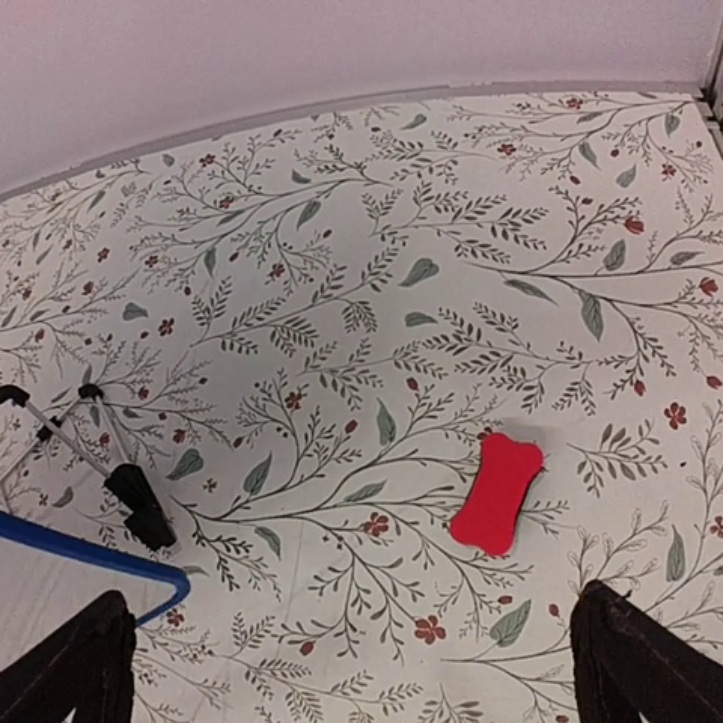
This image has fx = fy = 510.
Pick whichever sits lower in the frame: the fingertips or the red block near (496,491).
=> the fingertips
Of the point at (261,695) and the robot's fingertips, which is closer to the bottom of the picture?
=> the point at (261,695)
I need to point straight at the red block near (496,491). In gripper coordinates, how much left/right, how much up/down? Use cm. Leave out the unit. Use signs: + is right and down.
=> 8.7, 10.3
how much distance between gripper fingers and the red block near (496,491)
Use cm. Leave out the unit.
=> 21.0
